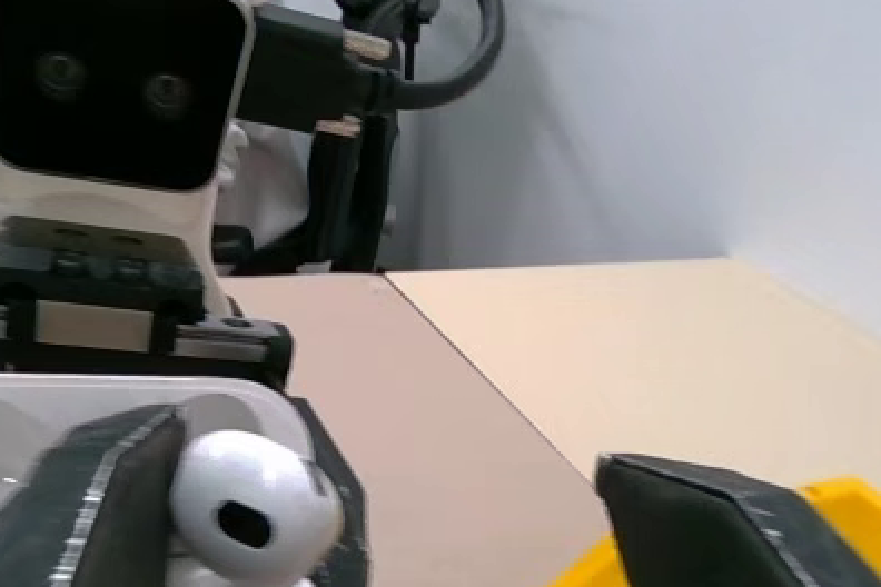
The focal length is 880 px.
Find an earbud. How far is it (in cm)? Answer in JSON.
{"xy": [256, 510], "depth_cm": 9.1}
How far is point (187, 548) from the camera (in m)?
0.096
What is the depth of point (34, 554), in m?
0.066
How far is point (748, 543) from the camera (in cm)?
7.3
